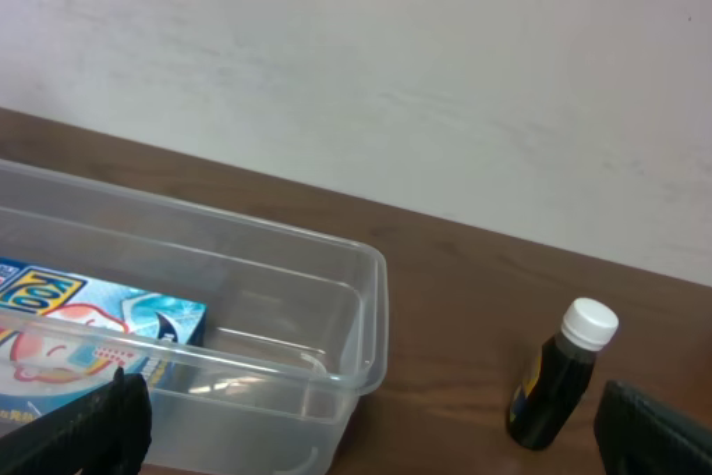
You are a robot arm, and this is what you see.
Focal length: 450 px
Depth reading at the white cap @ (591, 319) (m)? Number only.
0.278
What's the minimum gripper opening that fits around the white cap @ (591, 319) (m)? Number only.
0.028
